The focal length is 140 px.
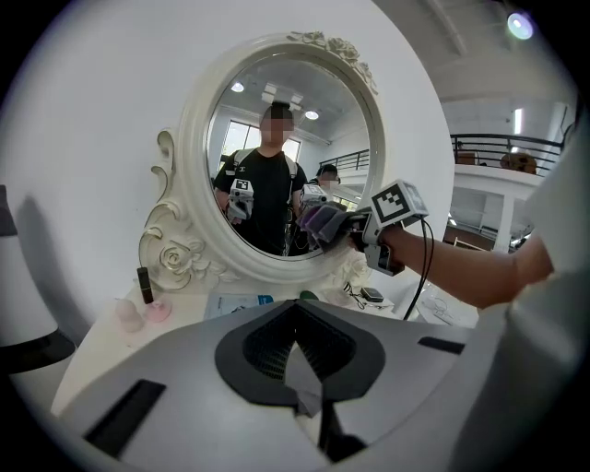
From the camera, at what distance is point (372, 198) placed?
219mm

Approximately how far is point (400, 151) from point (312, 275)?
1.692 ft

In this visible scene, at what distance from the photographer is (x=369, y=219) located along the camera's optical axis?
233 millimetres

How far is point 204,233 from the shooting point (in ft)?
0.74

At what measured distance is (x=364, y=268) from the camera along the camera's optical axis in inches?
16.50

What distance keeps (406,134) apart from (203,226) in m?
0.71

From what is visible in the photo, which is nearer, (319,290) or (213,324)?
(213,324)

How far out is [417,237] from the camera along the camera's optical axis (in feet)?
0.68

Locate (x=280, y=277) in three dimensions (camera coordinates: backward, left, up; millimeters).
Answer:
(-309, 31, -98)

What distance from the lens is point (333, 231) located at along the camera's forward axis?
0.29 meters

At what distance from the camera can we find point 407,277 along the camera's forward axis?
757 millimetres

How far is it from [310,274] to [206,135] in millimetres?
374

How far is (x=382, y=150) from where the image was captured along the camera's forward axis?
0.35m

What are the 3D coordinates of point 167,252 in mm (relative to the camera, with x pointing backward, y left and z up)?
(-201, 231, -32)

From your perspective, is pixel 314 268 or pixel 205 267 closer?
pixel 205 267

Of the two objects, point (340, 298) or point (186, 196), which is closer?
point (186, 196)

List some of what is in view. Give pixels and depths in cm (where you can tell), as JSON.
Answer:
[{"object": "cloth", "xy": [323, 221], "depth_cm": 30.1}, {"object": "mirror", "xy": [276, 137]}]

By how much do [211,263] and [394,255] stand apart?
356 millimetres
